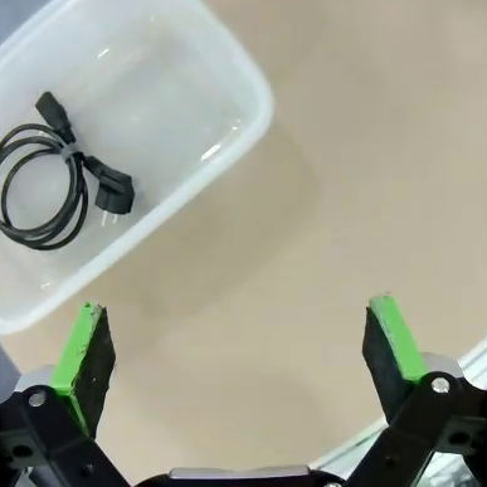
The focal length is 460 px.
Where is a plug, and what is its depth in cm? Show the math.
Pixel: (116, 188)
Opposite edges: (98, 187), (131, 178)
Span in pixels = √((131 − 98)² + (187 − 178)²) = 34 px
Real span ≈ 3.3 cm
Depth = focal length × real span ÷ span in pixels = 460 × 3.3 ÷ 34 = 44.6 cm
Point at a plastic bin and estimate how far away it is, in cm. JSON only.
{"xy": [162, 96], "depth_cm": 46.1}
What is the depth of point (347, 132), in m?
0.465
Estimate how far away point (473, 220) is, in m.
0.461
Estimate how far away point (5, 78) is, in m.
0.387
